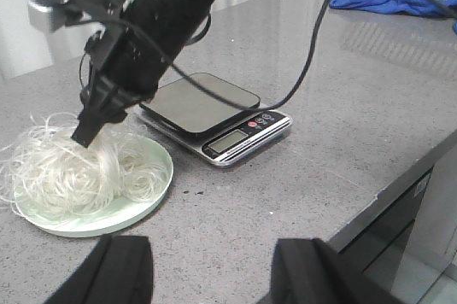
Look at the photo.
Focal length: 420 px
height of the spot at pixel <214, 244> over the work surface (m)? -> 0.000 meters
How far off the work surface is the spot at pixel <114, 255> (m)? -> 0.250 meters
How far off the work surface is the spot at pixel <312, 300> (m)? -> 0.249 meters
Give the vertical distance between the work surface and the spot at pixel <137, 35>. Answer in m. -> 0.203 meters
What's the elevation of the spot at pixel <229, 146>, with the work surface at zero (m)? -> 0.023 meters
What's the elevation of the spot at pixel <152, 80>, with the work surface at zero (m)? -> 0.159 meters
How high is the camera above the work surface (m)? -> 0.328 meters
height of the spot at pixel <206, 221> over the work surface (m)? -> 0.000 meters
